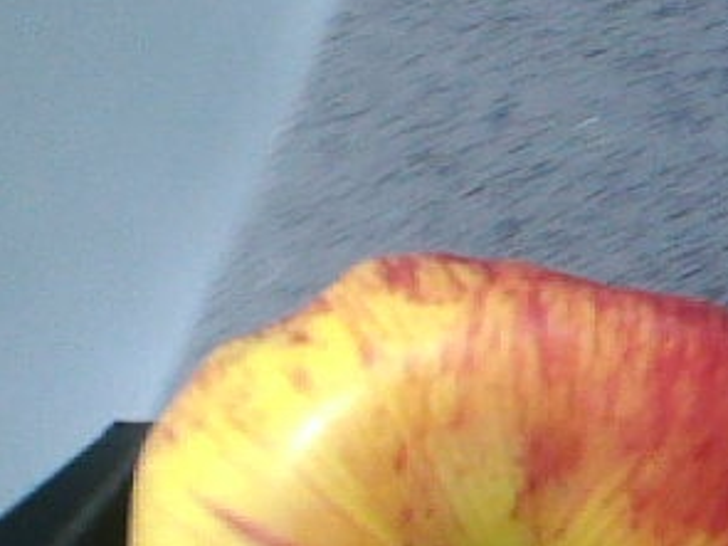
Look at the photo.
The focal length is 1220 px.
Q1. How far are the surface at column 662, row 423 and the surface at column 70, row 520 from each other? No need to be exact. Say it as you would aloud.
A1. Forty-six millimetres

Q2. Estimate, in the real 3D scene, the distance from the surface at column 317, row 537 to the surface at column 53, row 485. No need to be exact. Say it as you would aloud.
A2. Twenty-nine millimetres

Q3. If I drew a straight line from the surface at column 524, row 312 to the surface at column 549, row 310, how long would it be? No need to be exact. Say it as you would aloud.
A3. Two millimetres

Q4. What's the camera depth reading for the surface at column 549, row 310? No need to be exact. Say it as you would aloud.
A4. Ninety millimetres

